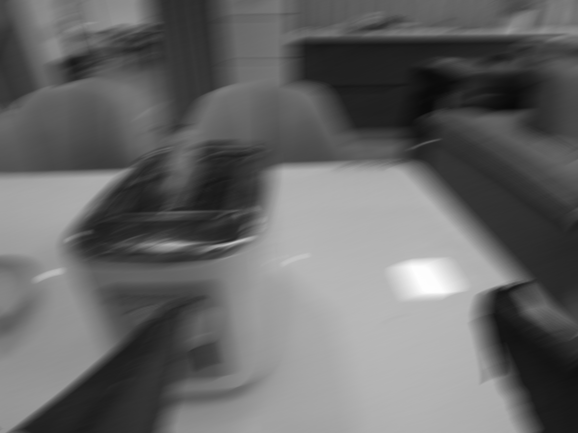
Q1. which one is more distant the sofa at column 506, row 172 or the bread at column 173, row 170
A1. sofa

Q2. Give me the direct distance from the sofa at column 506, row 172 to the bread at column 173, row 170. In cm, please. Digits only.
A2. 120.7

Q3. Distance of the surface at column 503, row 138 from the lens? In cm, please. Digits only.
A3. 128.7

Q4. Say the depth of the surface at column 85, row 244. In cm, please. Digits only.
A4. 26.0

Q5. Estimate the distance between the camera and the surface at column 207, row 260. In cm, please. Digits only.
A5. 25.7

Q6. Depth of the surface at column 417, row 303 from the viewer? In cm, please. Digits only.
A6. 47.5

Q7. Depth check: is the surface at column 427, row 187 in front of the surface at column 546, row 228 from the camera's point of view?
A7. Yes

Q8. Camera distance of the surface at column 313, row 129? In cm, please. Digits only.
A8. 103.8

